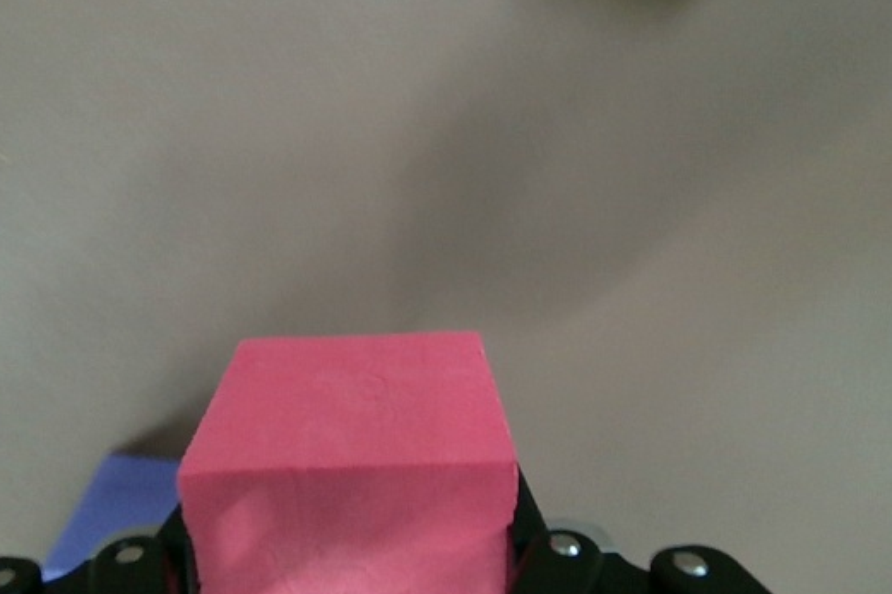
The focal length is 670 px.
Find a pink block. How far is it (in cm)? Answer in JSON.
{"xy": [346, 476], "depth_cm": 11.5}
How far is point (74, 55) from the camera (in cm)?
21.4
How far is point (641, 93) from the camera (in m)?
0.233
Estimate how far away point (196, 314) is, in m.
0.246
